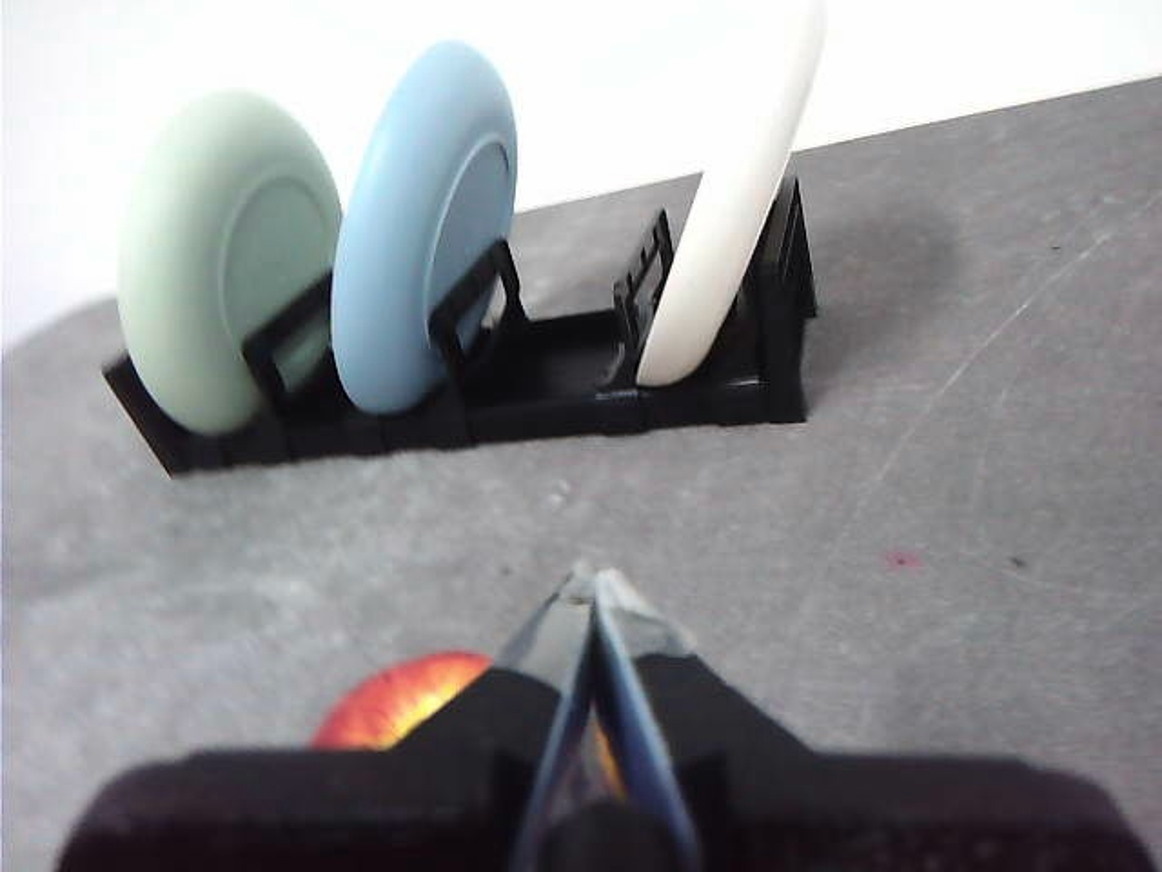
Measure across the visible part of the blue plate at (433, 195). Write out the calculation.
Actual size ≈ 18.8 cm
Edges: (364, 410), (482, 57)
Apparent size = √((482 − 364)² + (410 − 57)²) = 372 px
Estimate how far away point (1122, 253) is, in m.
0.43
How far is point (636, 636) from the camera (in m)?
0.10
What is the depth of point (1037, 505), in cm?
30.2
